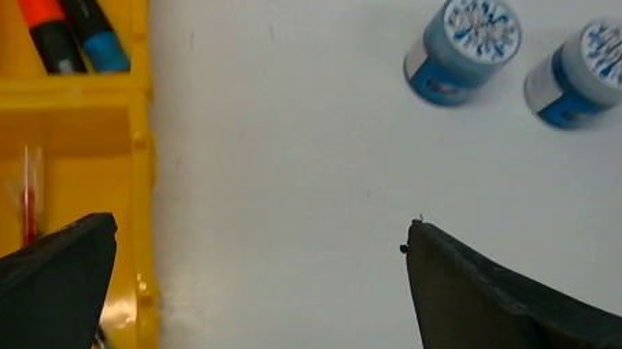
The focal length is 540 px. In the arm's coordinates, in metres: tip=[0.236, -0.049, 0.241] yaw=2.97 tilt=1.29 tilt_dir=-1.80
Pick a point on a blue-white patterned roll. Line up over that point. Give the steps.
Blue-white patterned roll: at (473, 37)
Spot straight below the gripper: (208, 326)
Error right in the image: about 0.180 m
Error up in the image: about 0.203 m
Image right, in the arm's axes = (cos(yaw), sin(yaw)) = (cos(2.97), sin(2.97)) = (-0.985, 0.171)
Image up, in the arm's axes = (-sin(yaw), cos(yaw)) = (-0.171, -0.985)
Move = error right * image right + error up * image up = 0.180 * (-0.985, 0.171) + 0.203 * (-0.171, -0.985) = (-0.212, -0.169) m
Target = tip + move = (0.236, -0.049) + (-0.212, -0.169) = (0.024, -0.218) m
Distance to move = sqrt((-0.212)^2 + (-0.169)^2) = 0.271 m
Already lined up (within 0.02 m)? 0.271 >= 0.02, so no
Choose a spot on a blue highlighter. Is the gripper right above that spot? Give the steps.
Blue highlighter: at (89, 23)
Spot straight below the gripper: (208, 326)
Error right in the image: about -0.100 m
Error up in the image: about 0.206 m
Image right, in the arm's axes = (cos(yaw), sin(yaw)) = (cos(2.97), sin(2.97)) = (-0.985, 0.171)
Image up, in the arm's axes = (-sin(yaw), cos(yaw)) = (-0.171, -0.985)
Move = error right * image right + error up * image up = -0.100 * (-0.985, 0.171) + 0.206 * (-0.171, -0.985) = (0.063, -0.220) m
Target = tip + move = (0.236, -0.049) + (0.063, -0.220) = (0.299, -0.269) m
Distance to move = sqrt(0.063^2 + (-0.220)^2) = 0.229 m
Lined up (within 0.02 m)? 0.229 >= 0.02, so no
